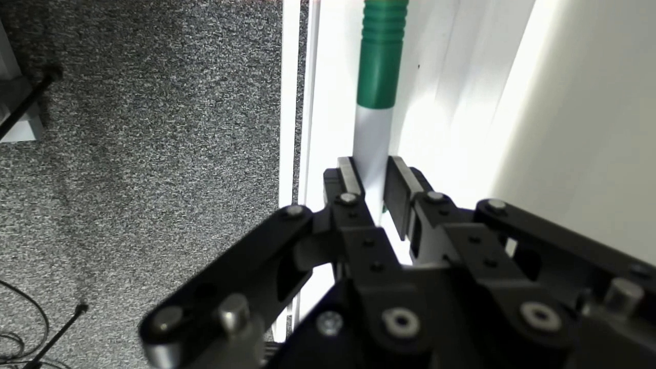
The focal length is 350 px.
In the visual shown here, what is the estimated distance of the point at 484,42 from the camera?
17.6 cm

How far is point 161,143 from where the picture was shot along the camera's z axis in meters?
0.825

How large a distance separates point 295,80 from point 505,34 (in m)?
0.698

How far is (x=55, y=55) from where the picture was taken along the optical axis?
2.250ft

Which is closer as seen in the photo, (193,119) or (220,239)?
(193,119)

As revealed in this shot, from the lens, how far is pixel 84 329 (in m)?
1.042

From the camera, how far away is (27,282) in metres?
0.916

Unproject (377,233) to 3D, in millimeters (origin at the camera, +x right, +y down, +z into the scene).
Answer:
(17, 15, 106)

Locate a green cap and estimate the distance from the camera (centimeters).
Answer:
(380, 76), 15.0 centimeters

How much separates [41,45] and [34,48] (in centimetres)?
1.3

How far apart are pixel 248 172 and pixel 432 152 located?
0.762 metres

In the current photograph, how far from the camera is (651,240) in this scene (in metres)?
0.356

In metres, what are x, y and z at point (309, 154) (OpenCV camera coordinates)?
(-0.007, -0.017, 0.199)

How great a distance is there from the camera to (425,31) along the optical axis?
18.0 centimetres

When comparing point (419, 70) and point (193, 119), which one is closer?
point (419, 70)

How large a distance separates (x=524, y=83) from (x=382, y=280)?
1.628 feet

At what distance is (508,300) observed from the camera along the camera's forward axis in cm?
7.8
